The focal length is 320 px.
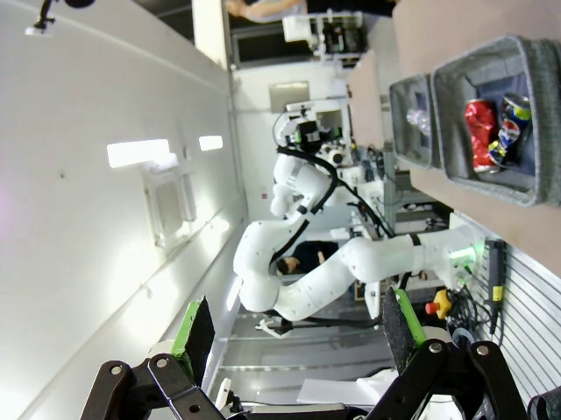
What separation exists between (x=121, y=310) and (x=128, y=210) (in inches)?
31.12

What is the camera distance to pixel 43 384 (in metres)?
1.225

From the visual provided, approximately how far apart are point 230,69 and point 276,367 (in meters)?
5.470

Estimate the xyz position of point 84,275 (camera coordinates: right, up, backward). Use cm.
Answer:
(-125.3, -37.0, -178.6)

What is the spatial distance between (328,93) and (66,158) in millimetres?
5358

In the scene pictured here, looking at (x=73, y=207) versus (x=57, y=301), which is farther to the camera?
(x=73, y=207)

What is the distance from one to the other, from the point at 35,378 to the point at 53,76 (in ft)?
5.841

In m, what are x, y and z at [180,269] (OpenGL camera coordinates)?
(-1.024, -0.540, -3.189)

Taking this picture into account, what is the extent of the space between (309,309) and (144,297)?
199.8 centimetres

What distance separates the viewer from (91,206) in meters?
1.930

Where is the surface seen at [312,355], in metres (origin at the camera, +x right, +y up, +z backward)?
(0.407, -1.692, -3.678)

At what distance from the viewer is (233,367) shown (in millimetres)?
3662

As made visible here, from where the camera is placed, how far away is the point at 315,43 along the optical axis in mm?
5255

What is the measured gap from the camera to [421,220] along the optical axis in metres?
2.196

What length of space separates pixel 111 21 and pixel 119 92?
655 mm

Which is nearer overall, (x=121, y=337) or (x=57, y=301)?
(x=57, y=301)

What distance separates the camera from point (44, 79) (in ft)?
4.721

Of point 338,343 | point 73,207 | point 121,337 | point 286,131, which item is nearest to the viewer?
point 286,131

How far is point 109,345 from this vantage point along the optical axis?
189.1cm

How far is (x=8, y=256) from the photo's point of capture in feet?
3.891

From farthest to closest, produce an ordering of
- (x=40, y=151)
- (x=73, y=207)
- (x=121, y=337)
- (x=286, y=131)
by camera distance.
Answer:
(x=121, y=337)
(x=73, y=207)
(x=40, y=151)
(x=286, y=131)

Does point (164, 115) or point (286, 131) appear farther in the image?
point (164, 115)

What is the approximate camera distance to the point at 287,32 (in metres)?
5.321
